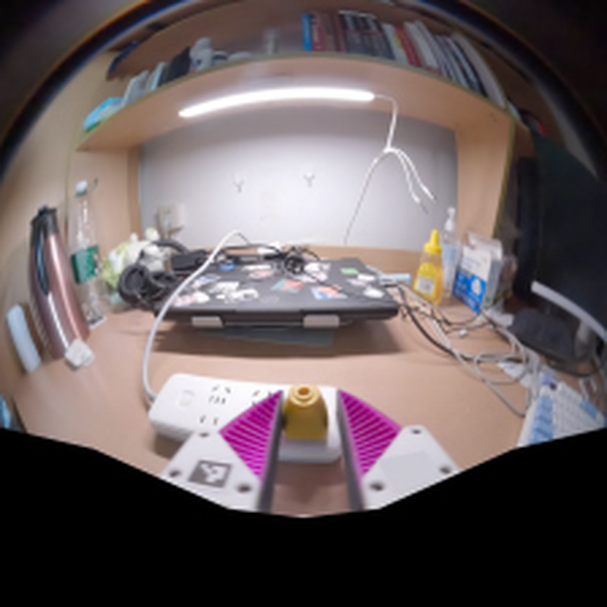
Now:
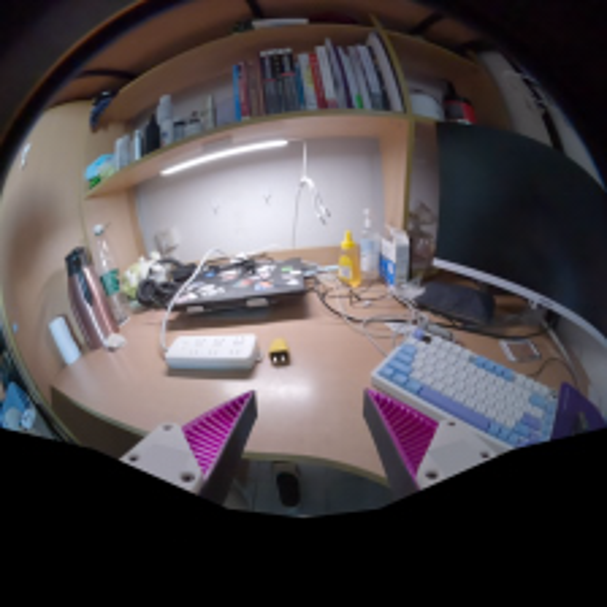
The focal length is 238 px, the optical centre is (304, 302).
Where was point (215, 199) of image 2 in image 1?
[241, 172]
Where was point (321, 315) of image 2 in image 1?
[416, 349]
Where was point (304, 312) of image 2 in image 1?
[387, 342]
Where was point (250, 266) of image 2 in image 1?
[298, 260]
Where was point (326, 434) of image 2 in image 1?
hidden
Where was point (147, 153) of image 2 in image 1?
[168, 81]
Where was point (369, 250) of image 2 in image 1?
[449, 260]
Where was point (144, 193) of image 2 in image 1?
[151, 159]
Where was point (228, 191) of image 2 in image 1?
[260, 163]
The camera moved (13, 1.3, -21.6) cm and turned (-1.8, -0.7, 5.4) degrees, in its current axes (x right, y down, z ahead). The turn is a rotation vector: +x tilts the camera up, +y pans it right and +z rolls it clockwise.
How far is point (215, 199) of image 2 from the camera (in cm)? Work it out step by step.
Match in image 1: (241, 172)
Lens distortion: too large to triangulate
Estimated depth ≈ 83.8 cm
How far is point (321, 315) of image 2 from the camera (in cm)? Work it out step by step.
Match in image 1: (416, 349)
Lens distortion: too large to triangulate
Estimated depth ≈ 53.1 cm
